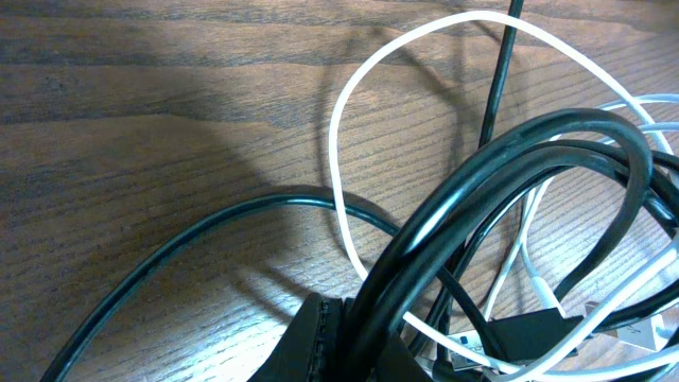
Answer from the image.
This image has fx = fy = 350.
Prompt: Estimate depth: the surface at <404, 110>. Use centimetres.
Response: Approximately 14.5 centimetres.

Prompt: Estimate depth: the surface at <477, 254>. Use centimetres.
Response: Approximately 16.3 centimetres.

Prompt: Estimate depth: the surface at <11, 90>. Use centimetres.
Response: Approximately 8.9 centimetres.

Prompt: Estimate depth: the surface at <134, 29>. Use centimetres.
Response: Approximately 10.2 centimetres.

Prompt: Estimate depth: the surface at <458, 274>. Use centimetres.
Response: Approximately 14.9 centimetres.

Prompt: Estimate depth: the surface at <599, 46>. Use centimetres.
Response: Approximately 21.4 centimetres.

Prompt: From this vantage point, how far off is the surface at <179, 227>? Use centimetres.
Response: 10.6 centimetres from the camera.

